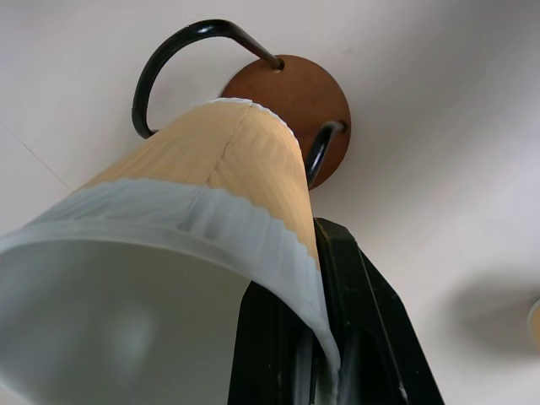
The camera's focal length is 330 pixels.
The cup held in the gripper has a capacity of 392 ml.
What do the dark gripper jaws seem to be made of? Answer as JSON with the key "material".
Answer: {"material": "plastic"}
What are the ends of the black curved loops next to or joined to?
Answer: a round brown disc
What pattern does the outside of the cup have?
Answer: It has a tan band with a wavy edge above a white, ribbed band at the rim.
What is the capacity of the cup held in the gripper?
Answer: 392 ml
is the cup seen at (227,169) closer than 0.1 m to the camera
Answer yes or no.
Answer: yes
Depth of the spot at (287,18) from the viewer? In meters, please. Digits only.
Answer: 0.228
